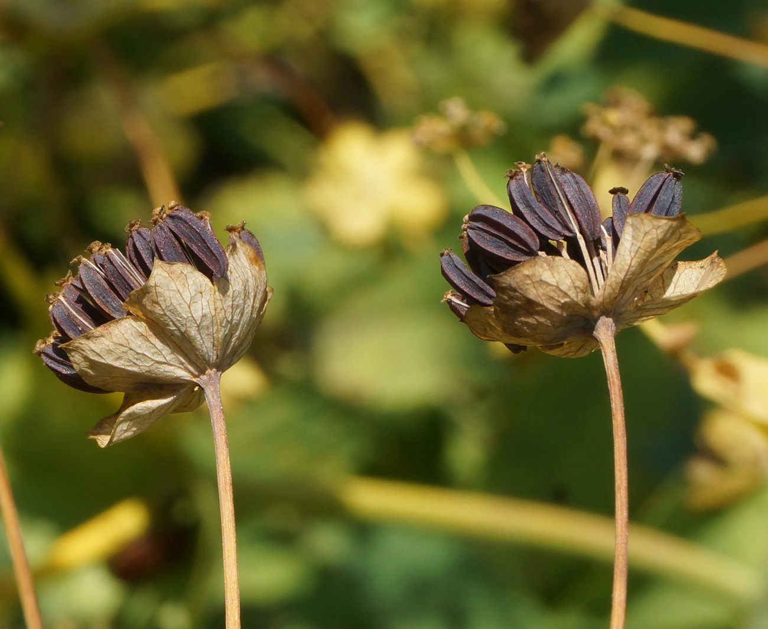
Pick the farther one: the thin stem located at [546, 531] or the seed cluster located at [546, 230]. Answer in JSON. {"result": "thin stem"}
